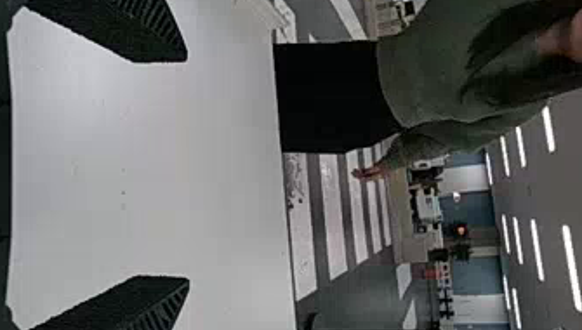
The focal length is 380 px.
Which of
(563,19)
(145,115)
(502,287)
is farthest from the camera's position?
(502,287)

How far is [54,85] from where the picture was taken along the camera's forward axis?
342mm

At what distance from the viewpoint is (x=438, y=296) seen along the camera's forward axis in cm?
1109.9

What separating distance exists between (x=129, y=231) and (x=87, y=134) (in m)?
0.102

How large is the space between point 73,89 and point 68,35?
0.050m

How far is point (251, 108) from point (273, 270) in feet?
0.933

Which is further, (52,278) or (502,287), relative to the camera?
(502,287)

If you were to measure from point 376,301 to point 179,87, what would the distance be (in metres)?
4.708

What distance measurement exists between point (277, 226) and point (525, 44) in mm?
758

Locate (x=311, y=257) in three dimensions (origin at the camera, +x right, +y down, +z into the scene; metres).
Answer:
(0.164, 0.707, 2.865)

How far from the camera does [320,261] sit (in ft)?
9.881

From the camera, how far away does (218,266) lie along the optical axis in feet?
1.710

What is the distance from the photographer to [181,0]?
1.708 ft

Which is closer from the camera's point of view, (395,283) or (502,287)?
(395,283)

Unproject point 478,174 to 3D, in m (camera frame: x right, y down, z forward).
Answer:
(5.595, 0.284, 10.745)

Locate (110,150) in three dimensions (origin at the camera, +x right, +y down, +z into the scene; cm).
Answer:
(-17.5, -1.4, 38.6)

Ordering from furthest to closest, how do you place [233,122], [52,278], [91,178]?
[233,122] → [91,178] → [52,278]

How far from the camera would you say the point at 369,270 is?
453.4 centimetres

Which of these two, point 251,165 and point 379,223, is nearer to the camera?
point 251,165

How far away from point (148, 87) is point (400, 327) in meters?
6.526

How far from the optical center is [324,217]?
10.596 ft

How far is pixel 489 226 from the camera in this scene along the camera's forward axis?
10566mm

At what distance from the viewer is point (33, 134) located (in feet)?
1.054
